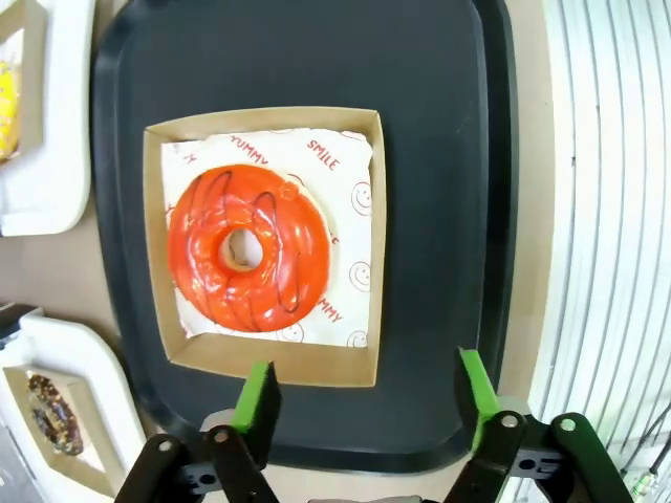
Estimate the camera's range to point (510, 224). Measure in cm. No need to be exact. Format: JSON -> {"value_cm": 19}
Estimate the camera's range to point (470, 206). Measure in cm. No need to be exact. Format: JSON -> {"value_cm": 20}
Estimate the camera's range to point (509, 369). Measure in cm. No need to be exact. Format: JSON -> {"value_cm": 22}
Estimate the camera's range to point (175, 466). Measure in cm. No need to be exact. Format: JSON -> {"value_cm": 9}
Estimate the camera's range to point (533, 354). Measure in cm. No need to be exact. Format: JSON -> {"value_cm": 22}
Estimate the camera's range to point (349, 406). Measure in cm. No need to be exact. Format: JSON -> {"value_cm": 24}
